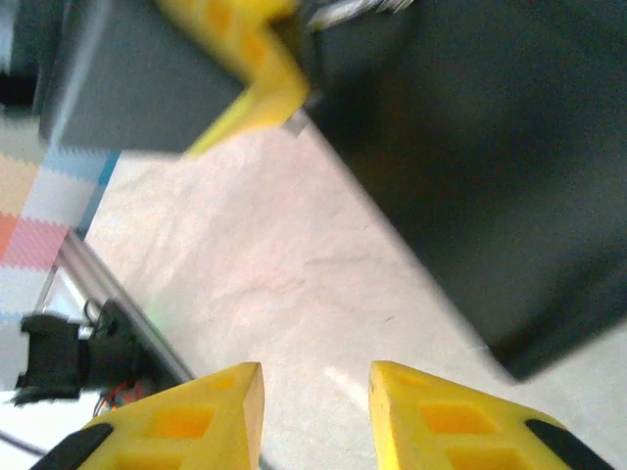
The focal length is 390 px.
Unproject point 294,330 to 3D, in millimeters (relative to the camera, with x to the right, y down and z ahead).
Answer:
(-13, 84, 344)

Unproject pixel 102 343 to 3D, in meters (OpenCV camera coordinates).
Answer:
(-0.234, 0.121, 0.433)

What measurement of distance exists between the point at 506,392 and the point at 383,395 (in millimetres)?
209

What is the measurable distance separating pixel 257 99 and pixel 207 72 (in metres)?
0.017

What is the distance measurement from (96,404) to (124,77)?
0.553m

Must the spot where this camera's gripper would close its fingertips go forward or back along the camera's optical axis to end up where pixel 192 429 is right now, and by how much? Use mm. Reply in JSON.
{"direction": "back", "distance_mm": 22}

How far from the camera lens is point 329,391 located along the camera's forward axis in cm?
31.1

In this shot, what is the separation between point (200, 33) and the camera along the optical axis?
0.249ft

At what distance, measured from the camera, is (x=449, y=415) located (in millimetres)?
70

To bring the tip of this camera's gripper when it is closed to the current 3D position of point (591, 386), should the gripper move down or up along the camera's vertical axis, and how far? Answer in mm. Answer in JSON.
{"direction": "down", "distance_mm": 50}

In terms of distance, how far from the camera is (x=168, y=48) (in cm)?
7.0

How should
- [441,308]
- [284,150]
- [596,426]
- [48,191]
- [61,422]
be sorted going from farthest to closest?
[48,191] → [61,422] → [284,150] → [441,308] → [596,426]

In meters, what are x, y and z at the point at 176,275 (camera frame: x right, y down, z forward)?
(-0.158, 0.047, 0.459)

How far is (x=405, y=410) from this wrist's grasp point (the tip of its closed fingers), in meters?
0.031

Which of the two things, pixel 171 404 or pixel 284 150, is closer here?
pixel 171 404

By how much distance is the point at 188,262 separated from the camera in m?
0.451

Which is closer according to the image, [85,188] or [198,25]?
[198,25]

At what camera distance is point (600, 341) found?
218 millimetres

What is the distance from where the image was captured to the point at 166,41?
0.068 metres

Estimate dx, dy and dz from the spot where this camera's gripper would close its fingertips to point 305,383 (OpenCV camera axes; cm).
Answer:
(-0.5, 9.0, 23.4)

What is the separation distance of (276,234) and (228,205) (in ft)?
0.274

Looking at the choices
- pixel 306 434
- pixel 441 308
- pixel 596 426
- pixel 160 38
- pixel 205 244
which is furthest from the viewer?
pixel 205 244

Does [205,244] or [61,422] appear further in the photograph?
[61,422]

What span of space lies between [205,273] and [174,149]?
1.122 ft

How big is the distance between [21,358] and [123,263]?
203 mm

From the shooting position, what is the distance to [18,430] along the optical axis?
622 millimetres

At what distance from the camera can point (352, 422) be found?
11.63 inches
